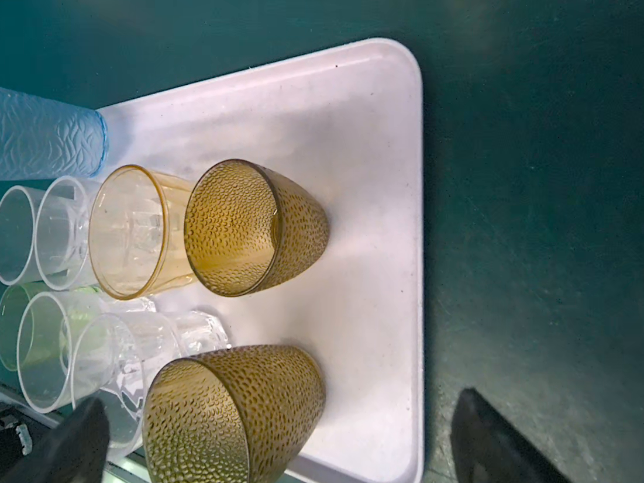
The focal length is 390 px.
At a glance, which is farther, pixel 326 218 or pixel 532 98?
pixel 326 218

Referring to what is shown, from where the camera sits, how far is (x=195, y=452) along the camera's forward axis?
0.246m

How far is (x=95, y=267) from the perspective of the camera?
0.861ft

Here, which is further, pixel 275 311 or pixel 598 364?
pixel 275 311

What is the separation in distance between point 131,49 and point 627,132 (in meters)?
0.432

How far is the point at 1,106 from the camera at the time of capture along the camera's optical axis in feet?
0.936

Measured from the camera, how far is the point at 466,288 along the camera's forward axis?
24.4 cm

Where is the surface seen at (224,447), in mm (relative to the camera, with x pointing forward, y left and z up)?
(260, 64, -120)

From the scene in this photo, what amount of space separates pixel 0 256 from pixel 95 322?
170 millimetres

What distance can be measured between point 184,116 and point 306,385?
0.244m

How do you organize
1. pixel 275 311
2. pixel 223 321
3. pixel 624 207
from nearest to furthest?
pixel 624 207 < pixel 275 311 < pixel 223 321

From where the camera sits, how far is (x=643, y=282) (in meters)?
0.209

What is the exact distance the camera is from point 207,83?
323 millimetres

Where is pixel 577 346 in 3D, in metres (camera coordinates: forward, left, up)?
(0.221, -0.124, -0.046)

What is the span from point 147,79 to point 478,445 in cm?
41.2

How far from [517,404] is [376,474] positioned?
9.4 centimetres

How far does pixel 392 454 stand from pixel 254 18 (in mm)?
317

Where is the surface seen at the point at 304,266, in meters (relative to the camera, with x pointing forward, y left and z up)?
(0.250, 0.012, -0.013)

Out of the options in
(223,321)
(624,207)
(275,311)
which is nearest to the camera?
(624,207)

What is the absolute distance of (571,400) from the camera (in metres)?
0.223

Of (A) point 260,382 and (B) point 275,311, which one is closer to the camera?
(A) point 260,382

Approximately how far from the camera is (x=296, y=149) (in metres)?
0.292

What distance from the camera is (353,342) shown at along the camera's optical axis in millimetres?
272
